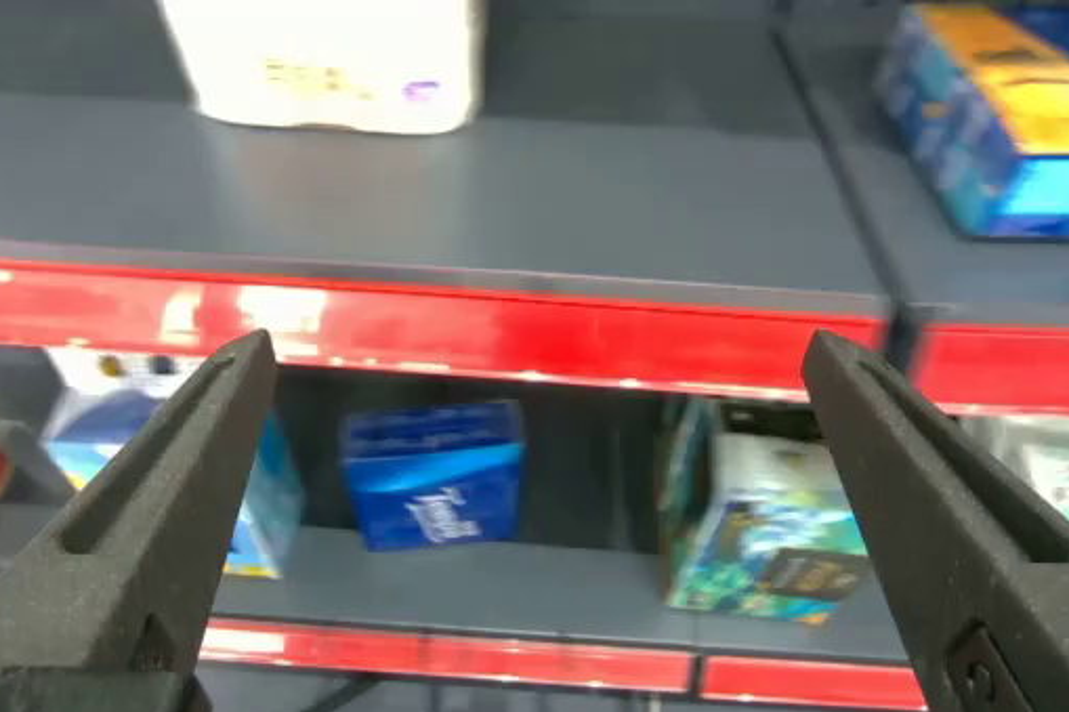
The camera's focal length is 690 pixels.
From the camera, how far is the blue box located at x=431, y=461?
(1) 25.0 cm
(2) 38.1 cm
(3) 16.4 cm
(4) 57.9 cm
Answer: 4
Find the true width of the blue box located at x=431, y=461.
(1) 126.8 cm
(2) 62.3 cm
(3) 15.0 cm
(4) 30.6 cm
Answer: 3
